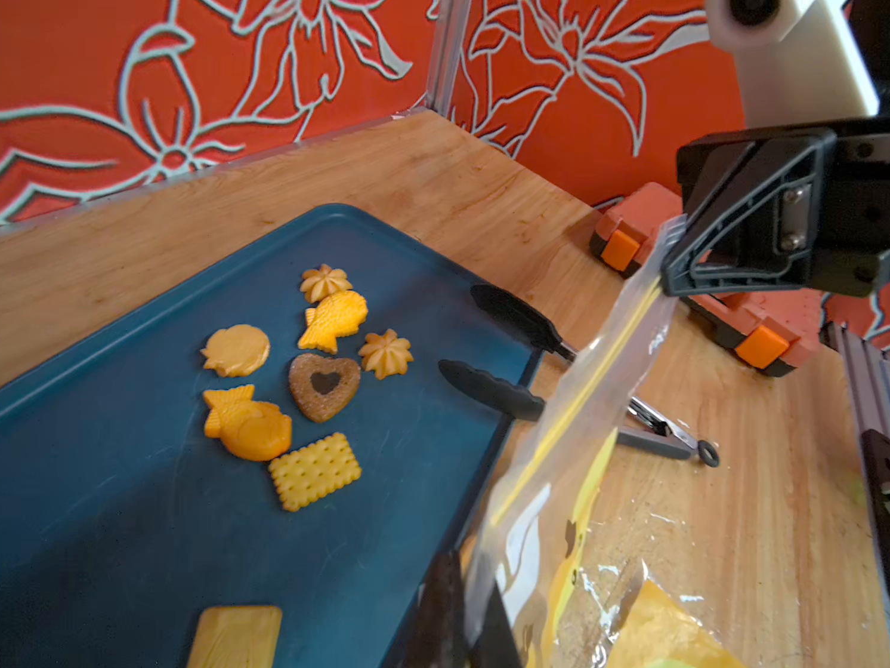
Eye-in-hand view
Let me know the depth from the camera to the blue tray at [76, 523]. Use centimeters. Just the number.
20.8
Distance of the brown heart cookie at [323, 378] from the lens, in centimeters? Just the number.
28.7
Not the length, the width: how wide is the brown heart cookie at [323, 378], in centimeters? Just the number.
4.5
